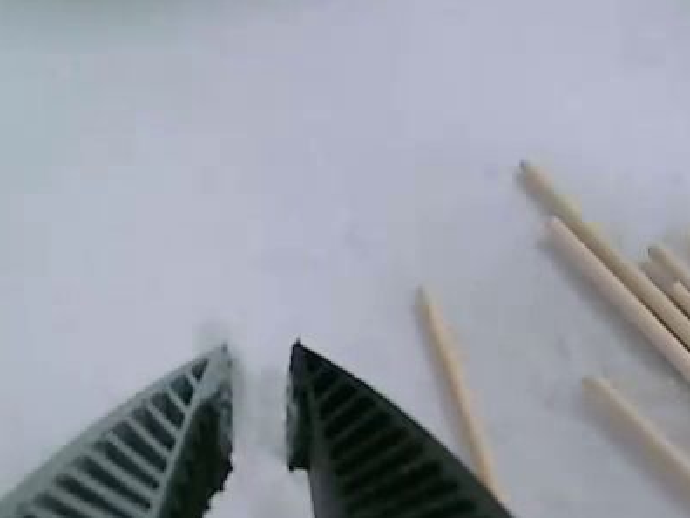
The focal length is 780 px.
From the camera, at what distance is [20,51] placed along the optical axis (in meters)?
0.42

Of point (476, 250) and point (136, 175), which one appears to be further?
point (136, 175)

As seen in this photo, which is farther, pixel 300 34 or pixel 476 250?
pixel 300 34

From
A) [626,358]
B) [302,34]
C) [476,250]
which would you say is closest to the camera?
[626,358]

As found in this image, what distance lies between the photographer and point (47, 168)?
360 millimetres

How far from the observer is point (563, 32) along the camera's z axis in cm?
32.2

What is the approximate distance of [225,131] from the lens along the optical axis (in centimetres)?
34.2

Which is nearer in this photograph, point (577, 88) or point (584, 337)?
point (584, 337)

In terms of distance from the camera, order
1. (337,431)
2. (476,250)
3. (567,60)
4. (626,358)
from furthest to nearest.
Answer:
(567,60)
(476,250)
(626,358)
(337,431)

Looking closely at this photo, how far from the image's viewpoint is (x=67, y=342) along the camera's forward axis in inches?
11.70

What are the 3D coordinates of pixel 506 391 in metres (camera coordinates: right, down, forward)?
(0.048, 0.039, 0.243)

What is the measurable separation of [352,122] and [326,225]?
0.05 meters

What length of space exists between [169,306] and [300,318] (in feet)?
0.18

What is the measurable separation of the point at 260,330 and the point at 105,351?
0.203ft

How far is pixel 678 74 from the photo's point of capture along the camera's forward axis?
29.5 centimetres

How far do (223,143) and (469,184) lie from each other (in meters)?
0.11

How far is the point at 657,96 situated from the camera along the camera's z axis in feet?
0.96

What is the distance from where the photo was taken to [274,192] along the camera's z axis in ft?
1.03

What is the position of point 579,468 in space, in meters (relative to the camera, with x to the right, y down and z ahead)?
(0.064, 0.057, 0.226)

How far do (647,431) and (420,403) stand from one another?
63mm

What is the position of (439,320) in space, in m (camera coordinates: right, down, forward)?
(0.031, 0.020, 0.262)

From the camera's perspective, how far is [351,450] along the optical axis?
11.0 centimetres

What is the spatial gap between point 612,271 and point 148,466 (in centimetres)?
19.2
